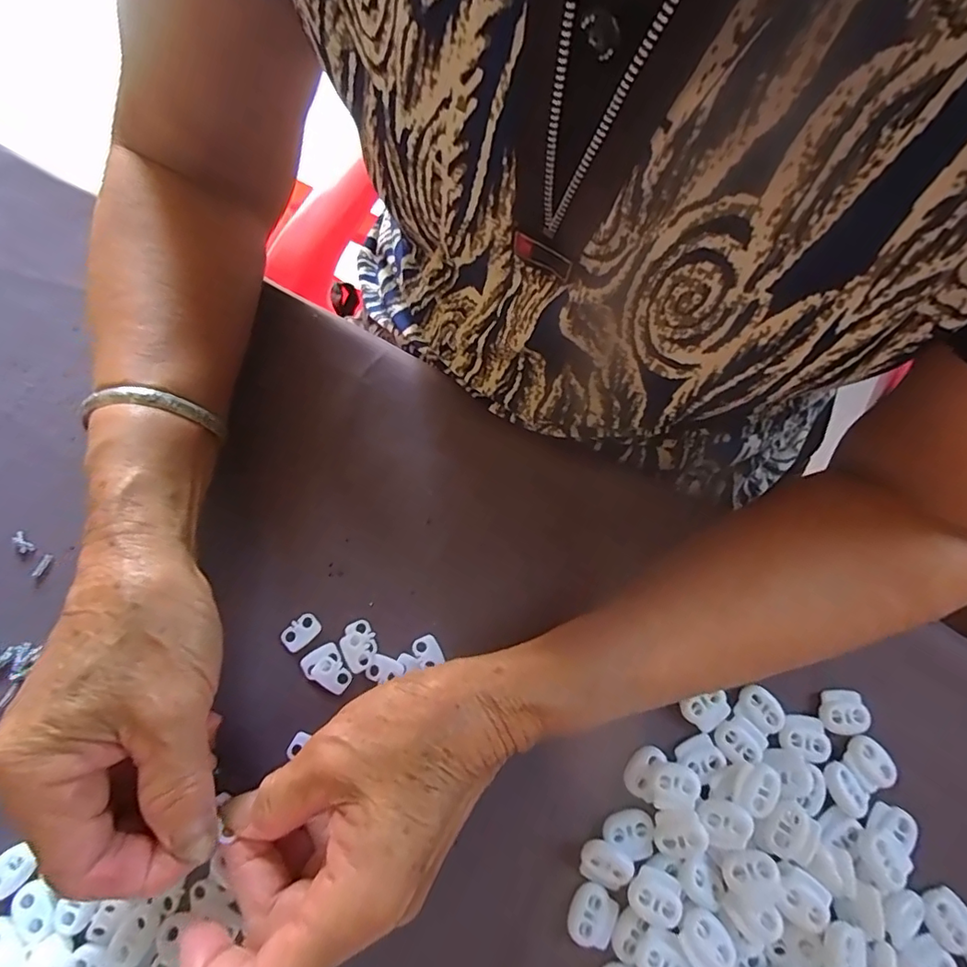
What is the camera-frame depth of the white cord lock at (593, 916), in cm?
22.3
